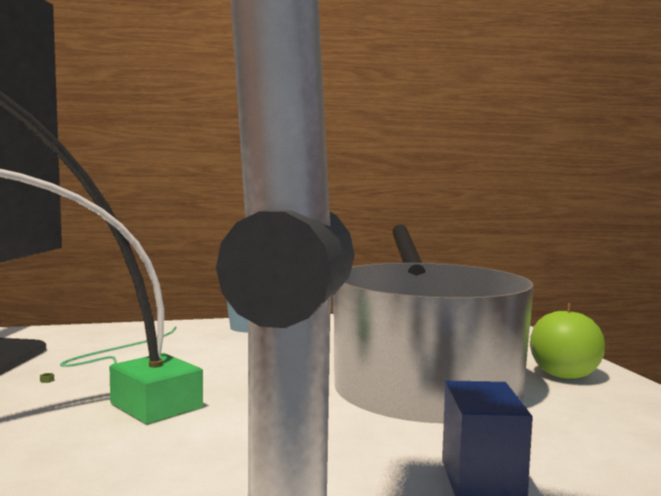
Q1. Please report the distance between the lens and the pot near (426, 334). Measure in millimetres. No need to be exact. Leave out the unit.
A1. 554

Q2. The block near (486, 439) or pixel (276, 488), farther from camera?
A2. block near (486, 439)

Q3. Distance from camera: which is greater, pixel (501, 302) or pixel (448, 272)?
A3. pixel (448, 272)

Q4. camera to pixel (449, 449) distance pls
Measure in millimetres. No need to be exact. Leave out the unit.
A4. 463

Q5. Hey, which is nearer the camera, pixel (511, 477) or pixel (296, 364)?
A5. pixel (296, 364)

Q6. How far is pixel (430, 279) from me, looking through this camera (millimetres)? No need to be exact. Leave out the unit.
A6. 744

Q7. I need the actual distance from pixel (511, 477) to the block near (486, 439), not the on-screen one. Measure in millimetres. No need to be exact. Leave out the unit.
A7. 32

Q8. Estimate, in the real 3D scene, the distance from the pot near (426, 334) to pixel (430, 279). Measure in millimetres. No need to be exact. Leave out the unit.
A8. 196

